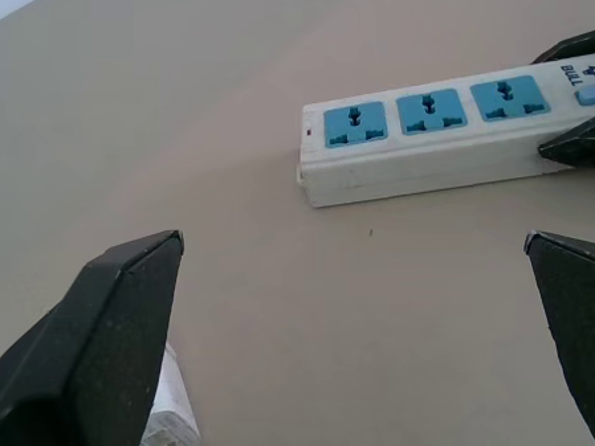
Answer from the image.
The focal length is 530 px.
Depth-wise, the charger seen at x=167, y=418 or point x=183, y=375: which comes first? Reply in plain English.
The charger seen at x=167, y=418, I think.
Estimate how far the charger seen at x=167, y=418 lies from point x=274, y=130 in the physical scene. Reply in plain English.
I'd say 19.9cm.
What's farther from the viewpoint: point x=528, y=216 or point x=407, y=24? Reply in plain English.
Point x=407, y=24.
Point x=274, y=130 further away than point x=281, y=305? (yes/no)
Yes.
